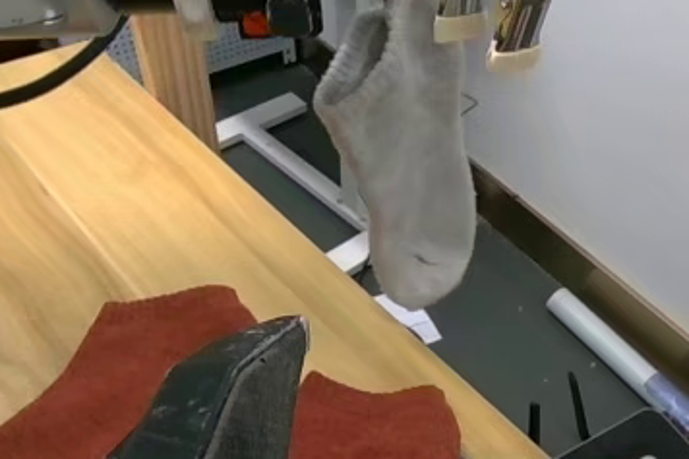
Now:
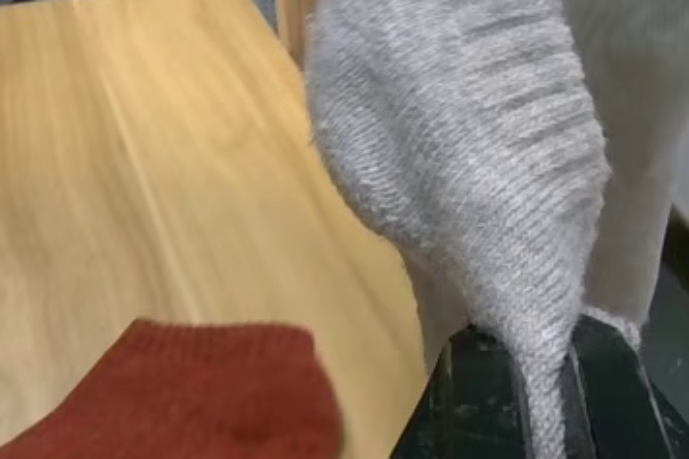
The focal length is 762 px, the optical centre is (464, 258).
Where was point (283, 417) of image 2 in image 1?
hidden
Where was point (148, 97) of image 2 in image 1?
[51, 150]
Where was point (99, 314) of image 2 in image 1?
[71, 309]
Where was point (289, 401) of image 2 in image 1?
[229, 333]
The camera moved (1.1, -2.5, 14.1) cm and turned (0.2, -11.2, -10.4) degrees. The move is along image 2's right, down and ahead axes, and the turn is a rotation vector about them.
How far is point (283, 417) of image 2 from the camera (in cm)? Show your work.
Same point in image 1: hidden, so can't triangulate
Estimated depth ≈ 25.2 cm
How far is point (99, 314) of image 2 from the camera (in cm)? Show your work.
Same point in image 1: (71, 309)
Lens distortion: small
With the camera's turn undone = (71, 309) rotated by (-0.2, 11.2, 10.4) degrees = (241, 254)
Shift in x = 241 − 99 = 142 px
Pixels from centre = 241 − 464 = -223 px
Depth = (focal length × move right − pixels from centre × move ahead) / shift = (762 × 1.1 − (-223) × 14.1) / 142 = (838.2 − (-3144.3)) / 142 = 3982.5 / 142 = 28.0 cm
